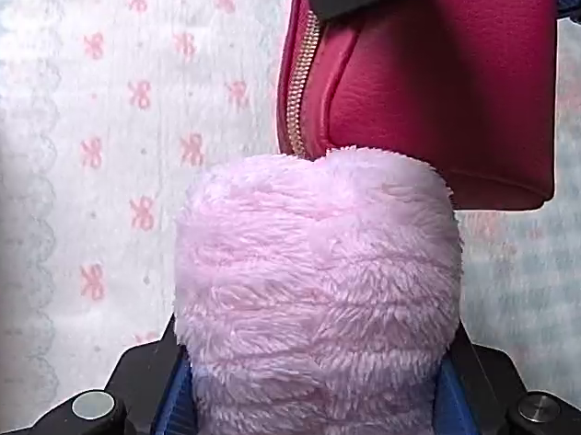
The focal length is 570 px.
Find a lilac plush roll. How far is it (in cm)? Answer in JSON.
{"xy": [315, 277], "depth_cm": 8.7}
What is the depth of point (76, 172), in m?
0.235
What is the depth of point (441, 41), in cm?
12.0
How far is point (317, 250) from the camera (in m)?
0.088
